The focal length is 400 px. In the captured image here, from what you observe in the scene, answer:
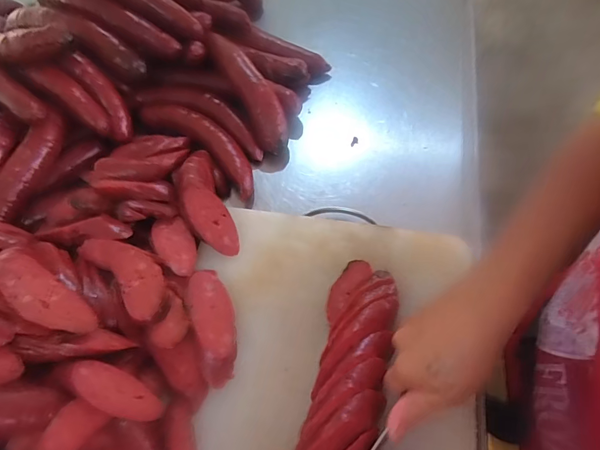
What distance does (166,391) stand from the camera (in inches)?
14.41

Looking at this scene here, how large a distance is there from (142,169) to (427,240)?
32.8cm

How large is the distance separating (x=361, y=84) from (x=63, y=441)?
1.848ft

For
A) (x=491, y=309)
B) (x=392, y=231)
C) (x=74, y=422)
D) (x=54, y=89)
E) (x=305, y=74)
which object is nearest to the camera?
(x=491, y=309)

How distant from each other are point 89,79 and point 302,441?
1.662 feet

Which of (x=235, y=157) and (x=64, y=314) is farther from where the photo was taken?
(x=235, y=157)

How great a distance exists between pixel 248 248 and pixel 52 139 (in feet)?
0.983

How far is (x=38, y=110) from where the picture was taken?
485mm

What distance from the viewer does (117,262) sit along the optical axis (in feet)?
1.320

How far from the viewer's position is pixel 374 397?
0.326 meters

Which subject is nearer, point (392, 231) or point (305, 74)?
point (392, 231)

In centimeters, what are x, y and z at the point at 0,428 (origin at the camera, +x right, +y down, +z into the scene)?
(-21.9, 14.9, 29.5)

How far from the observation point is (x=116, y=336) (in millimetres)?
365

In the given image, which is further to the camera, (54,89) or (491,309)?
(54,89)

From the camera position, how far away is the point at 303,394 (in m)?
0.356

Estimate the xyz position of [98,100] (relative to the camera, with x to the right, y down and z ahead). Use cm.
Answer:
(-26.7, -16.6, 53.4)

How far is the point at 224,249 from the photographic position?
17.21 inches

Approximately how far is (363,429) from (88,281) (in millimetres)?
290

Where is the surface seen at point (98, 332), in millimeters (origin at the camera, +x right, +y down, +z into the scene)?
(-178, 95, 354)

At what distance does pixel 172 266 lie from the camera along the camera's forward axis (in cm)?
41.4

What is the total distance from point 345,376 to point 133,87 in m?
0.490

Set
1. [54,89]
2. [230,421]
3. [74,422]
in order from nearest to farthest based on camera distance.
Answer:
[74,422]
[230,421]
[54,89]

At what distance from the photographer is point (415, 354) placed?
0.291 meters
